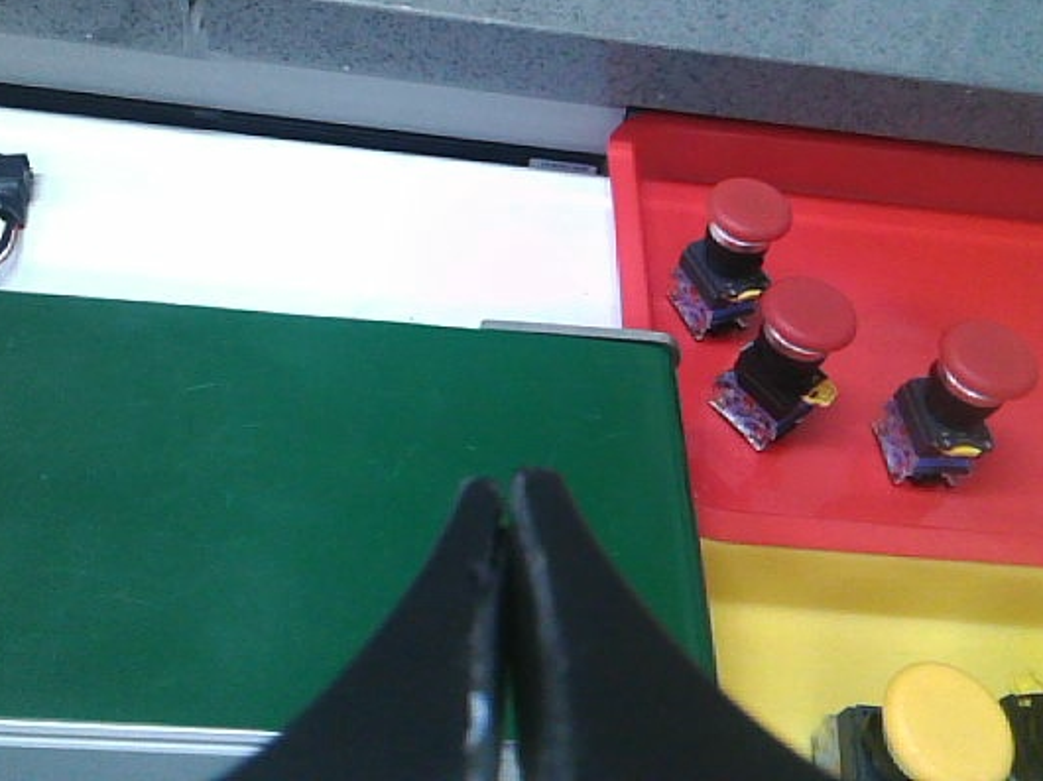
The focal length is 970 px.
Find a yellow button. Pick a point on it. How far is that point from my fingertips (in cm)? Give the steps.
Where the fingertips would meet: pixel (528, 552), depth ≈ 11.7 cm
Yellow button: pixel (949, 732), depth ≈ 28.2 cm
Forward = object depth − fingertip depth = 28.2 − 11.7 = 16.5 cm
Right of the fingertips ≈ 12.6 cm
Down from the fingertips ≈ 9.7 cm
Straight-line distance = √(forward² + right² + down²) = √(16.5² + 12.6² + 9.7²) = 22.9 cm
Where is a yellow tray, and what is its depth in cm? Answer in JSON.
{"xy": [813, 628], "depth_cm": 37.8}
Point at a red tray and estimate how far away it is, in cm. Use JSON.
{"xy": [935, 235], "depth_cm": 53.9}
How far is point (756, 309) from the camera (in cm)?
47.6
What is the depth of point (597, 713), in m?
0.067
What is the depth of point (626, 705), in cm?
6.8
